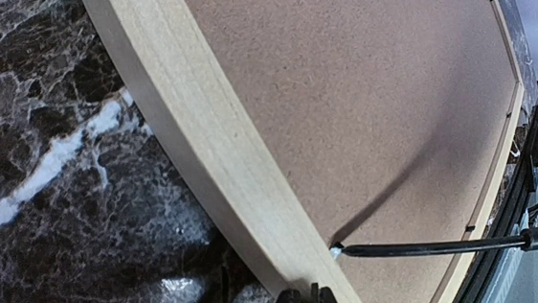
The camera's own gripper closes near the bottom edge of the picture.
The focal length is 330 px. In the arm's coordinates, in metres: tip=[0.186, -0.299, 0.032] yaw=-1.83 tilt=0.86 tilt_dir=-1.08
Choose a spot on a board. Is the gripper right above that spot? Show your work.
Board: pixel (354, 86)
Going straight down, the gripper lands at: (262, 281)
Offset right in the picture ≈ 0.032 m
Offset up in the picture ≈ 0.073 m
Picture right, in the arm's axes = (cos(yaw), sin(yaw)) = (cos(-1.83), sin(-1.83)) = (-0.256, -0.967)
Picture up, in the arm's axes = (-sin(yaw), cos(yaw)) = (0.967, -0.256)
Move = offset right × picture right + offset up × picture up = 0.032 × (-0.256, -0.967) + 0.073 × (0.967, -0.256) = (0.062, -0.050) m
Goal = tip + move = (0.186, -0.299) + (0.062, -0.050) = (0.248, -0.349) m
Distance to move = √(0.062² + (-0.050)²) = 0.080 m
Lined up (within 0.02 m)? 0.080 ≥ 0.02, so no
